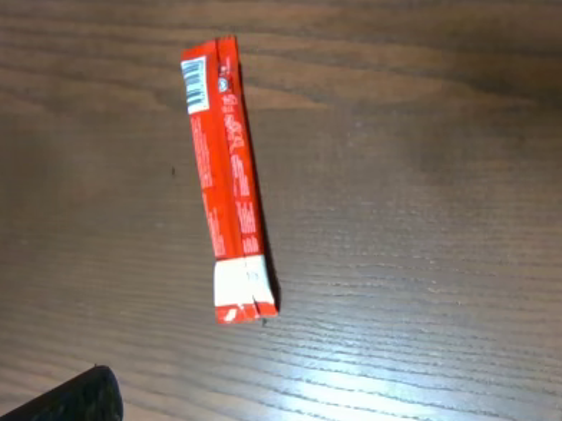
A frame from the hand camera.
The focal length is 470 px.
Operator: the depth at the red stick packet in inches? Just the number.
Robot: 10.0
Operator: Width of the red stick packet please. Report lengths in inches. Just the number.
Robot: 1.2
Operator: camera to the barcode distance pls
Report lengths in inches. Just the number.
Robot: 10.2
Operator: The length of the red stick packet is what in inches? Just the number.
Robot: 6.2
